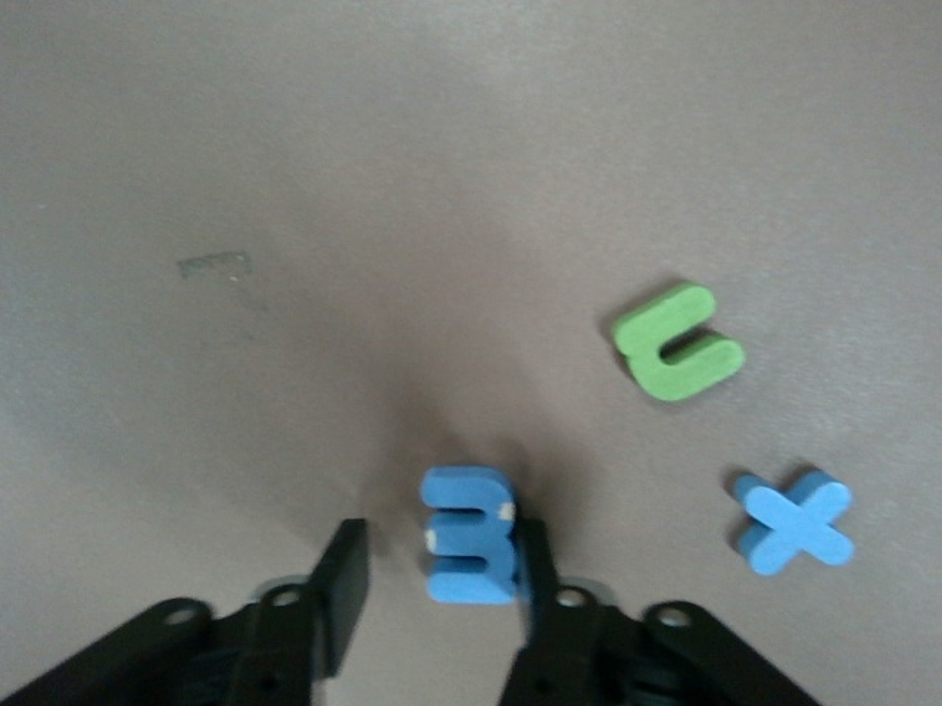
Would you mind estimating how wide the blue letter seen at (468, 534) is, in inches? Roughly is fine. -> ~1in
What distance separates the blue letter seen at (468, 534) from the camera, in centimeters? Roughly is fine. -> ~15cm
